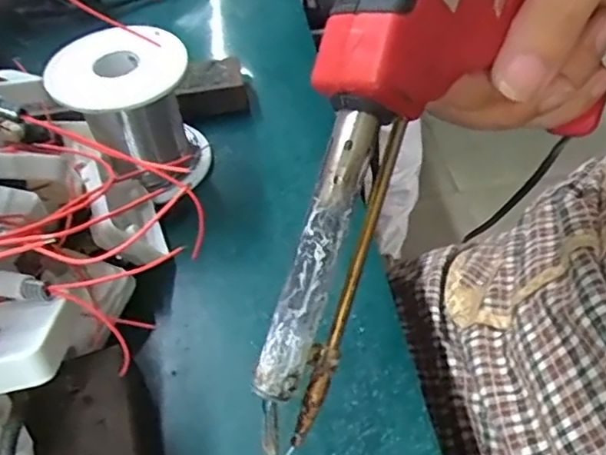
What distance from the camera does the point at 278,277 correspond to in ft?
0.910

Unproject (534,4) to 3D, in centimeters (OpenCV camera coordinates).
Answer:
(7.3, -7.0, 18.7)

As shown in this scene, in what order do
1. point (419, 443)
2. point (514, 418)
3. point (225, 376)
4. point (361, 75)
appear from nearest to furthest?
point (361, 75), point (419, 443), point (225, 376), point (514, 418)

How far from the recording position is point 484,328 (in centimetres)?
33.2

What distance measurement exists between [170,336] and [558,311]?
0.581ft

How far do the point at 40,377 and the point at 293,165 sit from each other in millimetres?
188

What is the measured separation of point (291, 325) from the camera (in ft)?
0.540

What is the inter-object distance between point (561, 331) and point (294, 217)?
137 mm

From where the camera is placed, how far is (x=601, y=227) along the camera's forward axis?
293 mm

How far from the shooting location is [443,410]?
343 mm

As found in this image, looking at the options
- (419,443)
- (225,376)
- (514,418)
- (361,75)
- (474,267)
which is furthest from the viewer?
(474,267)

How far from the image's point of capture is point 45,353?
0.162 m

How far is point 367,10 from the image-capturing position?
0.159 m

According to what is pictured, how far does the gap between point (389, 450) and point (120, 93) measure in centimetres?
19.9

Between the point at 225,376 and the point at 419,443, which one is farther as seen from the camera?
the point at 225,376

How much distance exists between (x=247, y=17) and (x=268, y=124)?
0.389ft

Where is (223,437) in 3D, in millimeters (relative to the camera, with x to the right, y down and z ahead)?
(-30, 80, 226)

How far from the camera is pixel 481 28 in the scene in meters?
0.182

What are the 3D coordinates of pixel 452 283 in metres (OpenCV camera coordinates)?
(0.096, 0.036, 0.381)

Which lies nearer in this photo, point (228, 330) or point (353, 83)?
point (353, 83)

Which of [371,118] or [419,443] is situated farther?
[419,443]

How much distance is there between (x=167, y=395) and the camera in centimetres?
24.1
